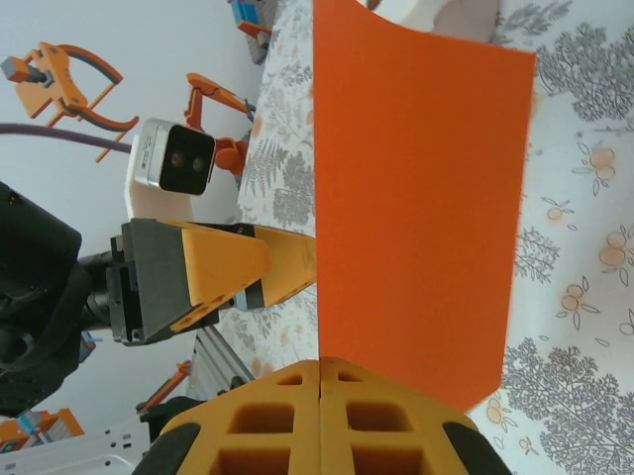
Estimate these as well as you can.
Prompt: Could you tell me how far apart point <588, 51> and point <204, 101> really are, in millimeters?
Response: ~603 mm

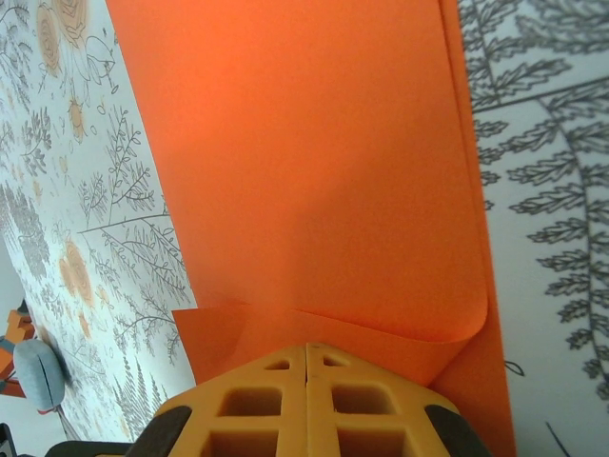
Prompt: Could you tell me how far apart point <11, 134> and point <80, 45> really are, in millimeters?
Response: ~195 mm

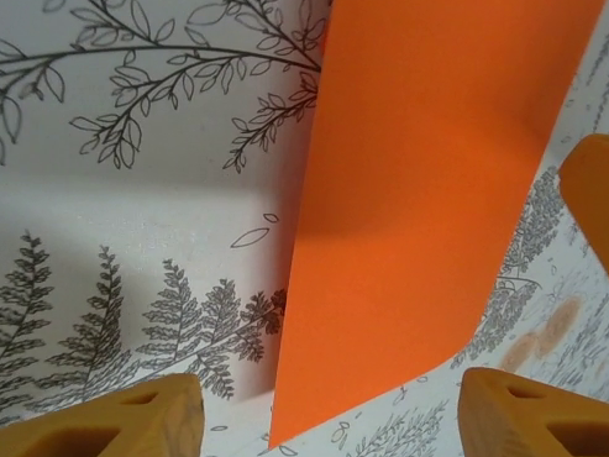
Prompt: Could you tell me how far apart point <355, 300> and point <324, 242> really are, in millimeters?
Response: ~26 mm

